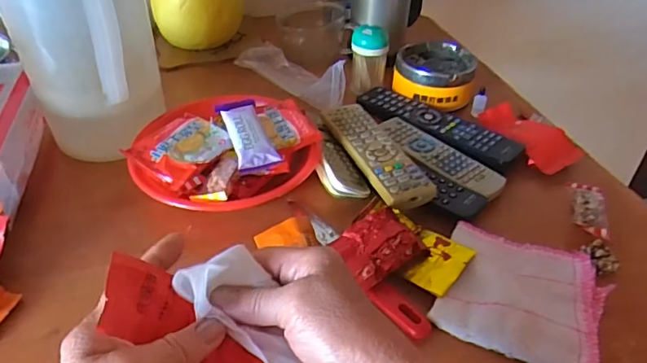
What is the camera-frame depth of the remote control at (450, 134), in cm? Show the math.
Opposite edges: (364, 92), (516, 160)
Physical span parallel to the image plane ≈ 19.4 cm
Apparent span = √((516 − 364)² + (160 − 92)²) = 167 px
Focal length ≈ 500 px
Distance from the camera = focal length × physical span / apparent span = 500 × 19.4 / 167 = 58.1 cm
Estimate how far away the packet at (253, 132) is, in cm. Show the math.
Opposite edges: (236, 101), (262, 169)
Physical span parallel to the image plane ≈ 7.3 cm
Apparent span = √((262 − 236)² + (169 − 101)²) = 73 px
Distance from the camera = focal length × physical span / apparent span = 500 × 7.3 / 73 = 50.0 cm
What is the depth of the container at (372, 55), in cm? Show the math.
Opposite edges: (365, 25), (365, 92)
Physical span parallel to the image plane ≈ 8.7 cm
Apparent span = 92 − 25 = 67 px
Distance from the camera = focal length × physical span / apparent span = 500 × 8.7 / 67 = 64.9 cm
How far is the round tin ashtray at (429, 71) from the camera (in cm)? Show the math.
Opposite edges: (392, 76), (475, 76)
Physical span parallel to the image plane ≈ 10.7 cm
Apparent span = 475 − 392 = 83 px
Distance from the camera = focal length × physical span / apparent span = 500 × 10.7 / 83 = 64.5 cm
